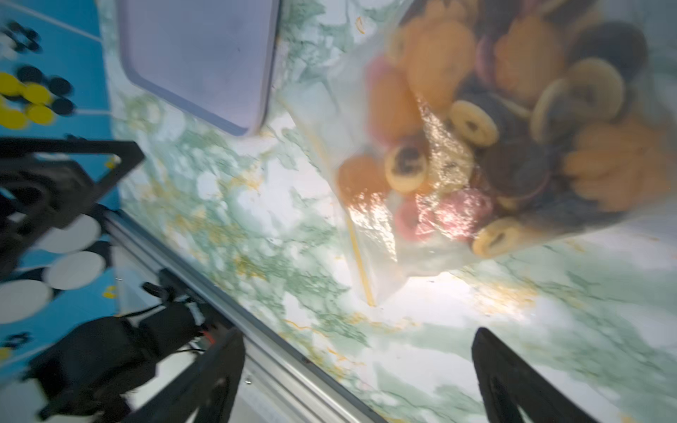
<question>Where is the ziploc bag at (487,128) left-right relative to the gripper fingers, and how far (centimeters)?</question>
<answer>Right: 7.3 cm.</answer>
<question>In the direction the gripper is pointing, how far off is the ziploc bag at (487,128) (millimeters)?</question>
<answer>71 mm.</answer>
